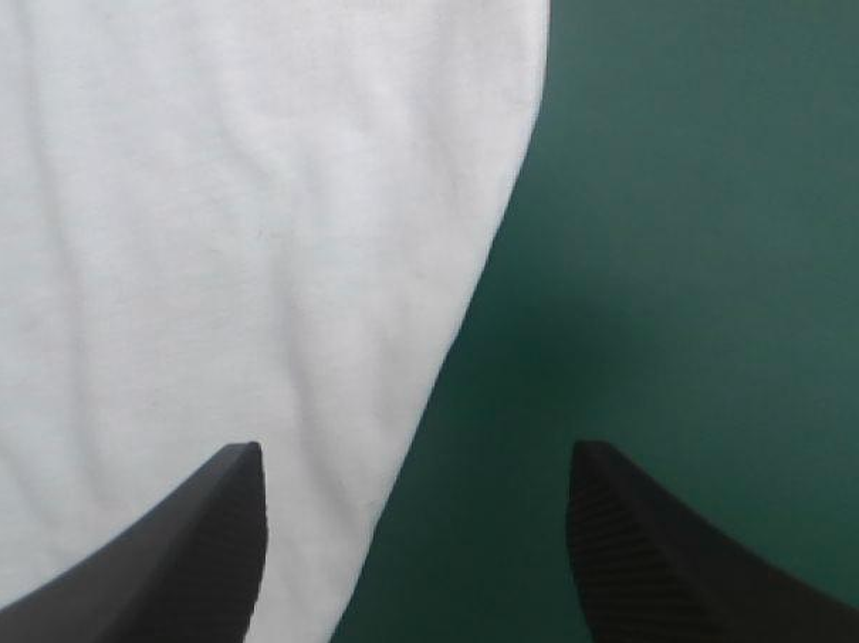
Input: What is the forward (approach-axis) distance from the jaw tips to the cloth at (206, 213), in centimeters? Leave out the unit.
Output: 8.0
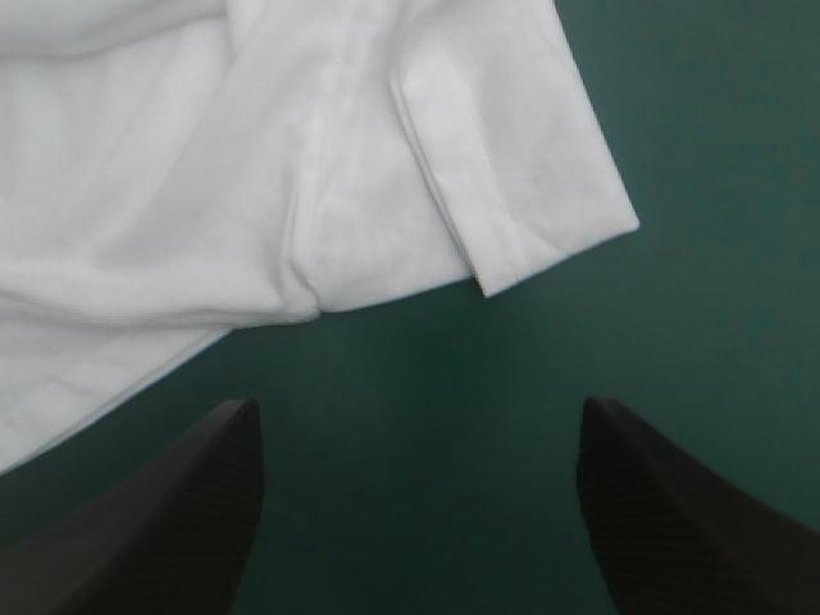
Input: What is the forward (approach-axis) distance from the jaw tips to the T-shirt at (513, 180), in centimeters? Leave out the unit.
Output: 14.1
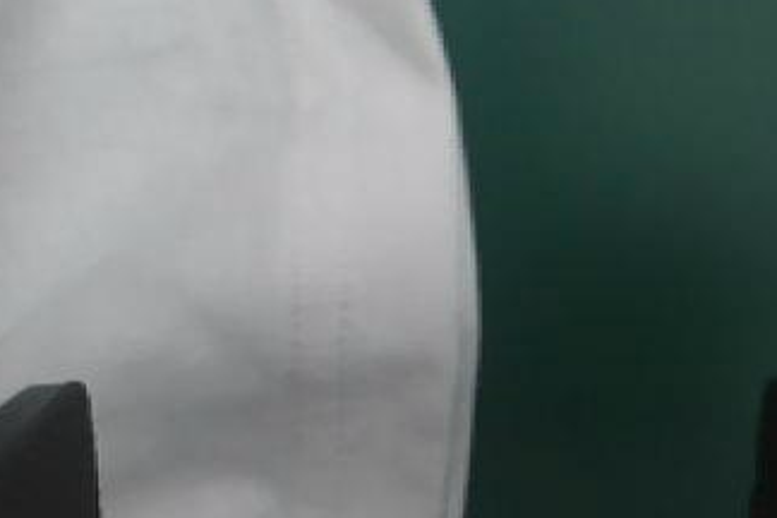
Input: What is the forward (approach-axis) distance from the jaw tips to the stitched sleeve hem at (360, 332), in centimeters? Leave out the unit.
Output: 4.1
